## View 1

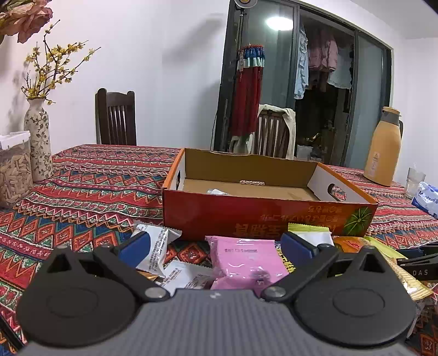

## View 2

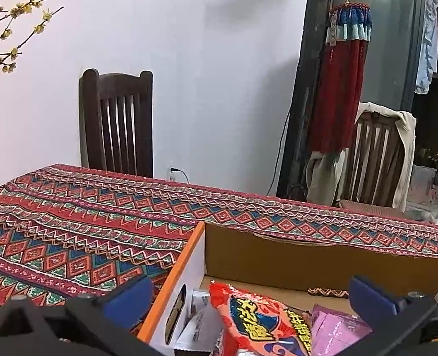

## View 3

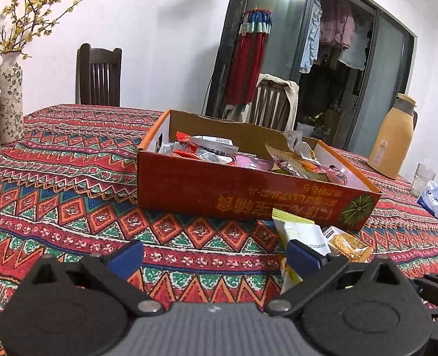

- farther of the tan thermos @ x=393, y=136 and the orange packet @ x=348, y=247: the tan thermos
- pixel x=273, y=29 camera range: 171 cm
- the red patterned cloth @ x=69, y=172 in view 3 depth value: 26 cm
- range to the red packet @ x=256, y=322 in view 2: 22 cm
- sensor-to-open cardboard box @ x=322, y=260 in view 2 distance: 31 cm
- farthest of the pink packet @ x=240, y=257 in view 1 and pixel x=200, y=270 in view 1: pixel x=200, y=270 in view 1
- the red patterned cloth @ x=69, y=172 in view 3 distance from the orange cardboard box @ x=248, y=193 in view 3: 24 cm
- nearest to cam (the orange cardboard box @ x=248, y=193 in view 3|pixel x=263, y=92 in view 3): the orange cardboard box @ x=248, y=193 in view 3
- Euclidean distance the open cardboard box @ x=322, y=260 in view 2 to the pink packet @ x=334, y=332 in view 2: 9 cm
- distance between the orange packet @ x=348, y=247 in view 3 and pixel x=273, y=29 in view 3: 212 cm
